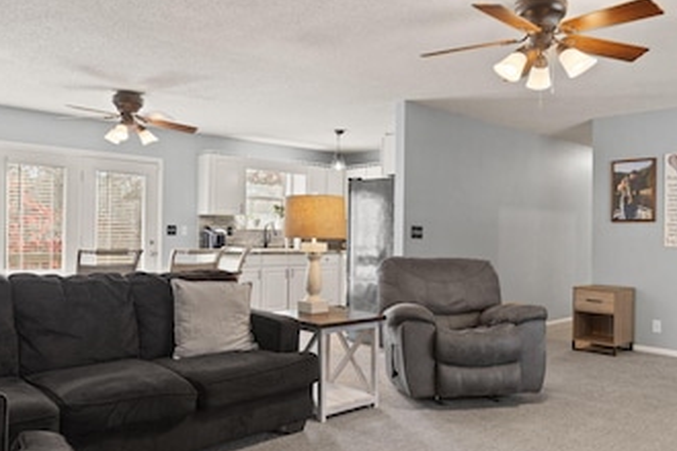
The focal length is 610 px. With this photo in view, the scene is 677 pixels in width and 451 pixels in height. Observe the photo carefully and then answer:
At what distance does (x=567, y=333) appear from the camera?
6858 millimetres

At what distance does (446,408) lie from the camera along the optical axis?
12.7 feet

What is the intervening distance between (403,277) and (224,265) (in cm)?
246

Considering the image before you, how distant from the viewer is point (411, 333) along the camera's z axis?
391 centimetres

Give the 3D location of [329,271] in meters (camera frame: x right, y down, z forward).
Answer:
(-0.10, 0.65, 8.48)

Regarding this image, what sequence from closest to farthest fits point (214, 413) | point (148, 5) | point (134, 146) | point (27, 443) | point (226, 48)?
1. point (27, 443)
2. point (214, 413)
3. point (148, 5)
4. point (226, 48)
5. point (134, 146)

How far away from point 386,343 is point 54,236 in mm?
4414

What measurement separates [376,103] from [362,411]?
3188 mm

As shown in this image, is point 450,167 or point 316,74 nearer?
point 316,74

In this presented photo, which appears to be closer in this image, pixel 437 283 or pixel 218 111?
pixel 437 283

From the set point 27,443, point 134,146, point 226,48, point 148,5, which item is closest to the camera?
point 27,443

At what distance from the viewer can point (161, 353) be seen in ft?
11.1

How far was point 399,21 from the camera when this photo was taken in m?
3.67

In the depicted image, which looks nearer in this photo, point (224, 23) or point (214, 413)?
point (214, 413)

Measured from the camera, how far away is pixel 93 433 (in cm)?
265

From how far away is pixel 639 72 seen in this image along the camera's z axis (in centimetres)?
456

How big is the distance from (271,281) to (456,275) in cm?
384

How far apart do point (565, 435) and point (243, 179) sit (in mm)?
5849

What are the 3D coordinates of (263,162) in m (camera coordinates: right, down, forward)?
(-1.00, -0.85, 8.49)

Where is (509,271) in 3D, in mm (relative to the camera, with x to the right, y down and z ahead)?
(1981, 535, 6846)

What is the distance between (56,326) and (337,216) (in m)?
1.68

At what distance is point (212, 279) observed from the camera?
3.75 m

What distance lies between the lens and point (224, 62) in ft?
15.6
